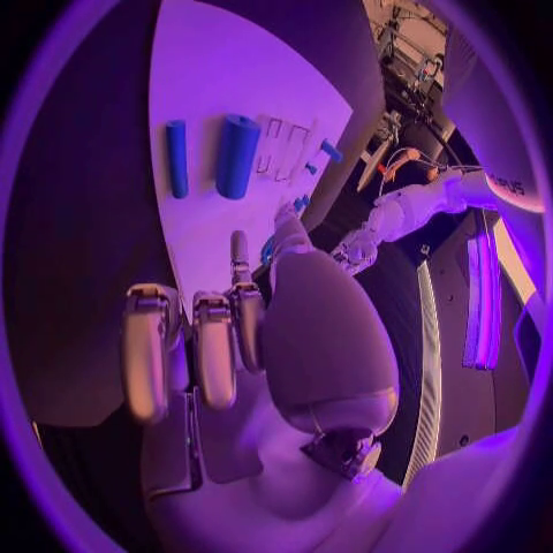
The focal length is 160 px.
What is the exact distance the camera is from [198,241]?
183 mm

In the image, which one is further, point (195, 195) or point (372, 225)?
point (372, 225)

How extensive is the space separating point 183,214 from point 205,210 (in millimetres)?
28

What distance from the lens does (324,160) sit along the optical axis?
12.39 inches

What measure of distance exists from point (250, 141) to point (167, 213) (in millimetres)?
92

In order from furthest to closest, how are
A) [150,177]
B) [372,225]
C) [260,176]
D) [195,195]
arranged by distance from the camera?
[372,225] → [260,176] → [195,195] → [150,177]

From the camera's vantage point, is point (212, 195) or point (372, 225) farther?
point (372, 225)

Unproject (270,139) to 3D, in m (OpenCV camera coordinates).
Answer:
(-0.002, -0.121, 0.148)

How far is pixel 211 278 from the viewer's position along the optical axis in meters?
0.27

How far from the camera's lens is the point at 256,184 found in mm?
202

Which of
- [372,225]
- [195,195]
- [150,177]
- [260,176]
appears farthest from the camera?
[372,225]

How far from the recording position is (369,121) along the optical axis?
0.37 m

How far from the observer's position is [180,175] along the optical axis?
0.10m

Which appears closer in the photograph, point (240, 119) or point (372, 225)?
point (240, 119)

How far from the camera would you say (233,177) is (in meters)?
0.13

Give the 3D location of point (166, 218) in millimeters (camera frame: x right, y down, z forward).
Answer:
(-102, -44, 125)

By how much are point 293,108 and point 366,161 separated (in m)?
1.66

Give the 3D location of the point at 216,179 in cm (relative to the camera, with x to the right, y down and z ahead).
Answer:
(-5.8, -7.9, 14.1)

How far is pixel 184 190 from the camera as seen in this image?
4.40 inches

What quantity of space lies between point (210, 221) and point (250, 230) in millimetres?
103

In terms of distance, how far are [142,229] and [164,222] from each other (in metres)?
0.02

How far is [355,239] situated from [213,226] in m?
0.38

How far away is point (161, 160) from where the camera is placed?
8.9 cm
